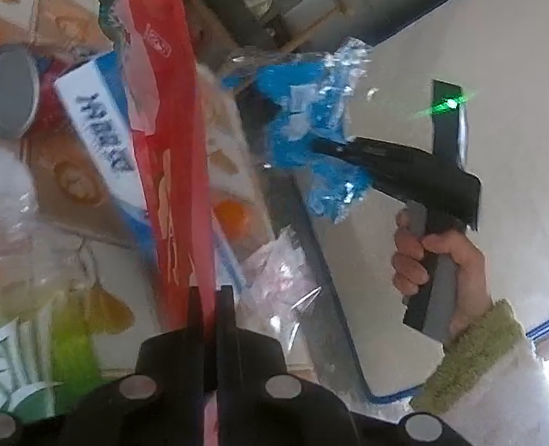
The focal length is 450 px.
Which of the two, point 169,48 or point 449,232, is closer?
point 169,48

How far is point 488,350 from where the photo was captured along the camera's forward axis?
0.327 metres

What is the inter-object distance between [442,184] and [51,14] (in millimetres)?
399

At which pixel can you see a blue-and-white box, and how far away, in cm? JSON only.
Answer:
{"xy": [101, 142], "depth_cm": 25.6}

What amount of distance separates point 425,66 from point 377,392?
1377 millimetres

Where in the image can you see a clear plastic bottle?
[13,237]

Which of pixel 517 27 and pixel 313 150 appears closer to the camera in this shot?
pixel 313 150

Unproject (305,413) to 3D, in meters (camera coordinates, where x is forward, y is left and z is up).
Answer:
(0.073, -0.006, -0.033)

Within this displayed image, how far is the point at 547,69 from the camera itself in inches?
61.14

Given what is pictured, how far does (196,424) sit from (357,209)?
179.3 cm

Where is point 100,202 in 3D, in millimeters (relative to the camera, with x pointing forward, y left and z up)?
(314, 128, 15)

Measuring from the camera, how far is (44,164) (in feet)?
0.928

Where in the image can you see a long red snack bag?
[170,134]

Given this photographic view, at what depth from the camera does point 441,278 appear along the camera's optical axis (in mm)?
358

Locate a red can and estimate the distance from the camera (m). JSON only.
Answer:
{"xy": [13, 91], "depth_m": 0.239}

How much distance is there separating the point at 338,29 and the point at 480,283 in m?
1.976

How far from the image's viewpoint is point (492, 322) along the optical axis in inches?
13.22

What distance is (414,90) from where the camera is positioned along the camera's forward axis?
185.3 cm

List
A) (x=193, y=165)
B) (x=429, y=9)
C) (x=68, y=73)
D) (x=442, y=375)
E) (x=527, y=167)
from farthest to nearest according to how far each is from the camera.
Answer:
(x=429, y=9) → (x=527, y=167) → (x=442, y=375) → (x=68, y=73) → (x=193, y=165)

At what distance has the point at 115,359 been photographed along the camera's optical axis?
0.832ft

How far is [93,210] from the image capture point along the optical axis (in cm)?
30.4
